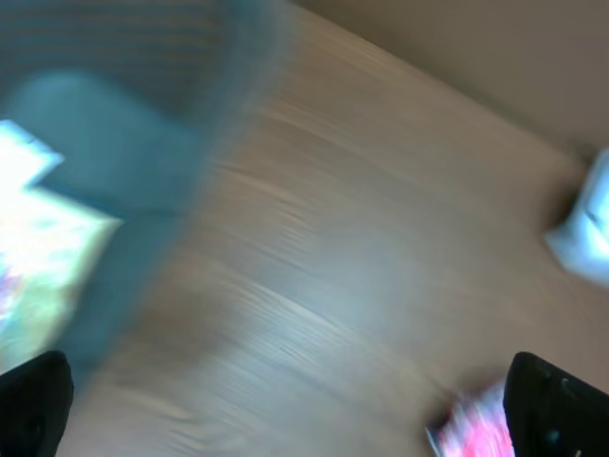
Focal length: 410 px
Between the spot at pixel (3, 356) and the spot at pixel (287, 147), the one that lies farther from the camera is the spot at pixel (287, 147).
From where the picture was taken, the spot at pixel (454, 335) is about 53 cm away.
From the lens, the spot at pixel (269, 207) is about 52 cm away.
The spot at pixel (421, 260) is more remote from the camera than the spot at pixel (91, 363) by 11 cm.
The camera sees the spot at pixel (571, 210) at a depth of 61 cm.
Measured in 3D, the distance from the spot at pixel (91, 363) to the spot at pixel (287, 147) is 34 cm.
